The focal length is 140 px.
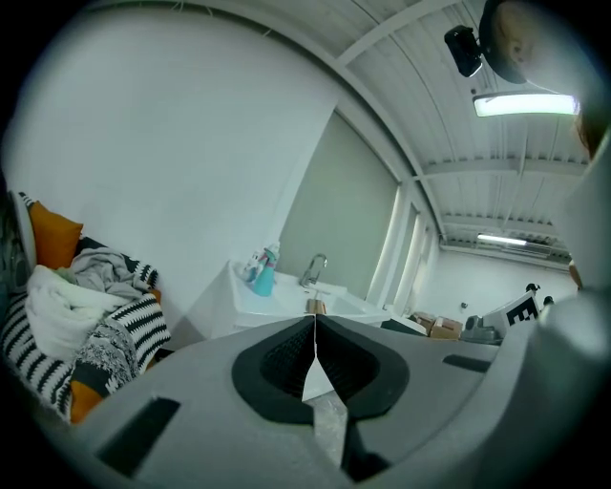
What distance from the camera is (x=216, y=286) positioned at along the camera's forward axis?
765mm

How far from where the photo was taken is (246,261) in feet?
2.76

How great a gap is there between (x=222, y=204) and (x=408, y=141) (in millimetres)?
2350

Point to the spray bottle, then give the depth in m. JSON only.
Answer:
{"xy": [263, 276], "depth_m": 0.613}

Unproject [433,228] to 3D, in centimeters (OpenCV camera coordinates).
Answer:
(314.9, -39.2, 293.9)

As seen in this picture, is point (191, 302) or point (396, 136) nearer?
point (191, 302)

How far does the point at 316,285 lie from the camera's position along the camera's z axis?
3.557ft

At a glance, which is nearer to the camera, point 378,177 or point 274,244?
point 274,244

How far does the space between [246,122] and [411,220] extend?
3054 mm

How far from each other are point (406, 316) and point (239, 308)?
359.7 centimetres

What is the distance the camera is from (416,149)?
1.61 m

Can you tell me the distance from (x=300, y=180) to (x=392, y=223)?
5.578 ft

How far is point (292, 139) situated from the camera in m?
0.89

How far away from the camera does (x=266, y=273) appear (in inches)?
24.44

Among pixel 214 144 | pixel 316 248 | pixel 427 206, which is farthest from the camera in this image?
pixel 427 206

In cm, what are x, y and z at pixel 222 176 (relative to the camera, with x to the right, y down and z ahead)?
(-49.0, -39.2, 71.3)

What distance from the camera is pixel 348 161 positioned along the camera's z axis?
1.41 m

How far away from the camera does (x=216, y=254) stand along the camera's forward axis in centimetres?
75.2
